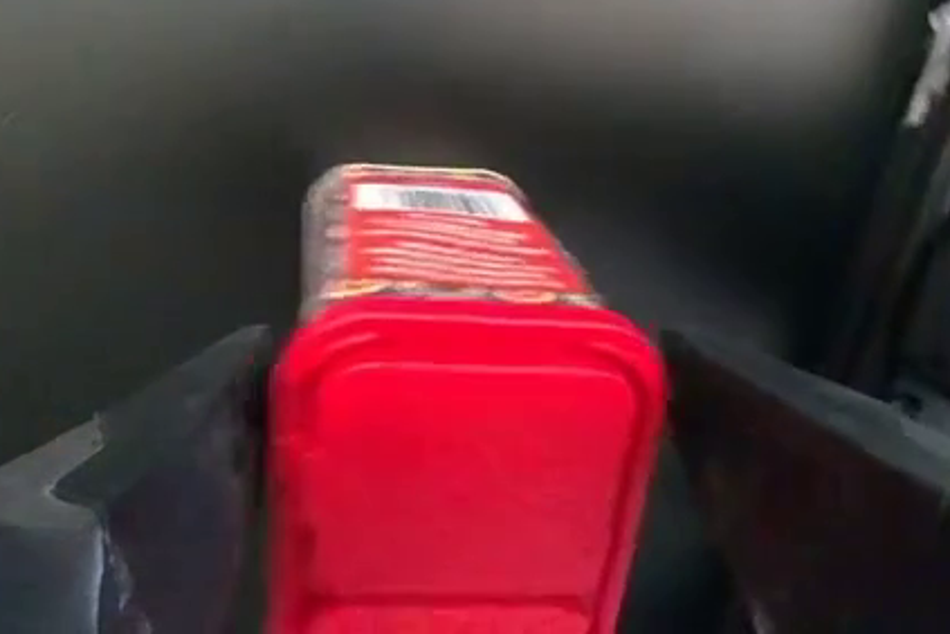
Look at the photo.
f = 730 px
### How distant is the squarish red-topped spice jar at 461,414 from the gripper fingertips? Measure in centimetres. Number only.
2.4

